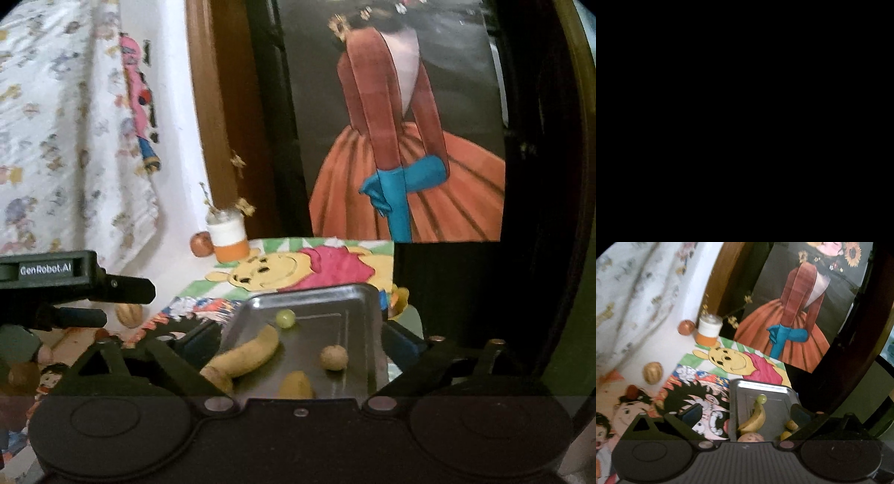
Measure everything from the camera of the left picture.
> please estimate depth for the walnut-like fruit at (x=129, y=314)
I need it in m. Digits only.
0.385
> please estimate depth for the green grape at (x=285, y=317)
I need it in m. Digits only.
0.352
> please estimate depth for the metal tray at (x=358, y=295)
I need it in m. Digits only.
0.379
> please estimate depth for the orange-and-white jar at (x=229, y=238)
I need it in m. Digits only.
0.578
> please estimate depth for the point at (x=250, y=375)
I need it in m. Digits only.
0.286
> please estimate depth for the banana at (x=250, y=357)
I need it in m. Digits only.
0.286
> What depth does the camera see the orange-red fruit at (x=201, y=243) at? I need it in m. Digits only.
0.644
